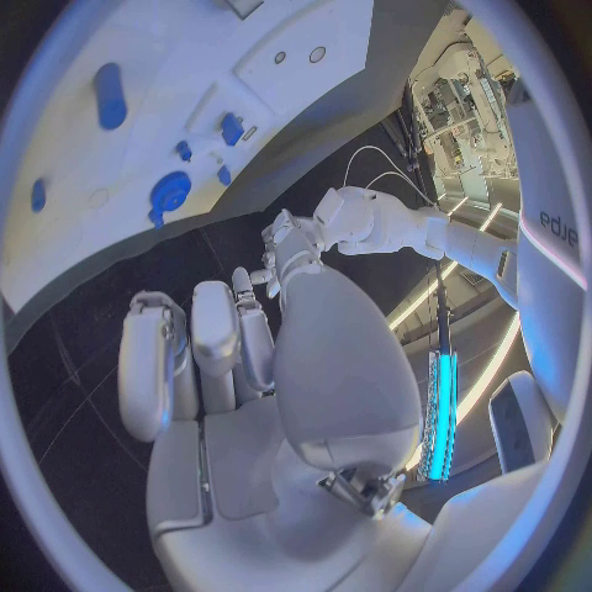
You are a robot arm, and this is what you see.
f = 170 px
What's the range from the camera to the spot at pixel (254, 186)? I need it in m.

0.416 m

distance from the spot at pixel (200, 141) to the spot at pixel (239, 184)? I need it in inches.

7.8 in

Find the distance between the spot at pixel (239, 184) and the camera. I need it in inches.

13.3 in

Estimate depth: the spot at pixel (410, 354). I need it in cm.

253.0 cm

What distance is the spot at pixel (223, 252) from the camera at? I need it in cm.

89.9 cm

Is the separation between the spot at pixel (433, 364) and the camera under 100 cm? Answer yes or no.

Yes

